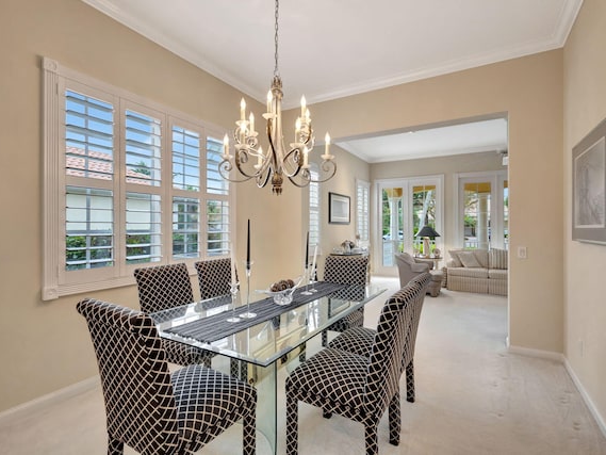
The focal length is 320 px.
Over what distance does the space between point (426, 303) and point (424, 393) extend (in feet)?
10.0

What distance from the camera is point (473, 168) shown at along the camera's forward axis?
7075 mm

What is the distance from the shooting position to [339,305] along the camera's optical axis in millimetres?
2236

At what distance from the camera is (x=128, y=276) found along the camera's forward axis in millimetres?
2669

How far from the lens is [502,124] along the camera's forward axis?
5.29 meters

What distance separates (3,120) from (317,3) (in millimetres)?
2339

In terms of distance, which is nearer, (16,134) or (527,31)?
(16,134)

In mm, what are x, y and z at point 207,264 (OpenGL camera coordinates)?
(-825, -320, -2716)

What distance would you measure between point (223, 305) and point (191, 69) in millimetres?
2513

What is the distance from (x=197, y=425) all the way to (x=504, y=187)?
7387 mm

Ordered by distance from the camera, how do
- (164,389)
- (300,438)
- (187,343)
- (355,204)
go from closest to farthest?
(164,389) < (187,343) < (300,438) < (355,204)

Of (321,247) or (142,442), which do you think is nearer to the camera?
(142,442)

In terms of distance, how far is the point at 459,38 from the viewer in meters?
2.97

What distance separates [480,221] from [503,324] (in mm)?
3483

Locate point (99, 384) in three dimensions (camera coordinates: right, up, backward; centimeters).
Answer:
(-164, -126, -254)

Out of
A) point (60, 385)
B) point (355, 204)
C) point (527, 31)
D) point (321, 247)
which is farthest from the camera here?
point (355, 204)

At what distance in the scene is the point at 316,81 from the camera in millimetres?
3794

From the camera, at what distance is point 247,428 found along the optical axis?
4.91 ft

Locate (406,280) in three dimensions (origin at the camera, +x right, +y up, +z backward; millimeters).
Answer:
(1913, -989, -5919)

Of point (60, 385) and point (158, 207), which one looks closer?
point (60, 385)

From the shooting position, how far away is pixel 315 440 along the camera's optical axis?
1866 mm

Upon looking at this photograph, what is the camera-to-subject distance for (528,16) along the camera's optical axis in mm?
2670

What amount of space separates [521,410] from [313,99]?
3.79 m
